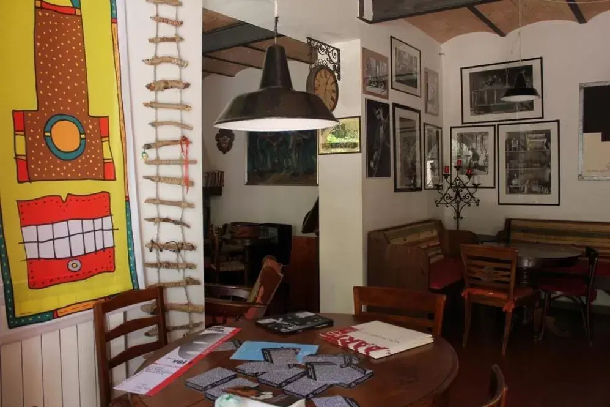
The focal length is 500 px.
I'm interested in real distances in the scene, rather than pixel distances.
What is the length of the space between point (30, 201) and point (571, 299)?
5.18m

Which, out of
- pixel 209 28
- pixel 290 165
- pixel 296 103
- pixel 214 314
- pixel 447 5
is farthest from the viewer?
pixel 290 165

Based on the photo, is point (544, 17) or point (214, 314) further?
point (544, 17)

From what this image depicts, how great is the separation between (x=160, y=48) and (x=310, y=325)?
1.63m

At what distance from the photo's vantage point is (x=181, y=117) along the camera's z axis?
9.00 ft

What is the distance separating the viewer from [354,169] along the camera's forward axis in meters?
4.30

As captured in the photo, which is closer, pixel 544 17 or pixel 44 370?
pixel 44 370

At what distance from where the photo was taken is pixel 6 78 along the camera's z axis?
6.68 feet

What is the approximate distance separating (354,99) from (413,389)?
3.10 m

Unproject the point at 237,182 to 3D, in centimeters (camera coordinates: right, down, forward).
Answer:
(-94, -29, 700)

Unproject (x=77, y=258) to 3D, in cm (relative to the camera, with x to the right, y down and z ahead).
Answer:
(-105, 25, 230)

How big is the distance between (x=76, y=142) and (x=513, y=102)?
4941mm

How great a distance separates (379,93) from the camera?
4.57 m

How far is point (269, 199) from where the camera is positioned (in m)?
6.65

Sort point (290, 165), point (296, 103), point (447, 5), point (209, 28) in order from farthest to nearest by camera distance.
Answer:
point (290, 165) > point (209, 28) > point (447, 5) > point (296, 103)

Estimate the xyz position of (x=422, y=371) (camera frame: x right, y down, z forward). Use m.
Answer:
(0.40, 0.57, 1.71)

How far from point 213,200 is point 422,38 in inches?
144

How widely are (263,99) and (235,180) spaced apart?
17.0 feet

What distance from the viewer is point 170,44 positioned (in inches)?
106

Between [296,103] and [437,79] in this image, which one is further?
[437,79]

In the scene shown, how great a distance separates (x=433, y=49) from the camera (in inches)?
231

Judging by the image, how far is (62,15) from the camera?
2232 mm

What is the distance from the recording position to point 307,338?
2076 mm
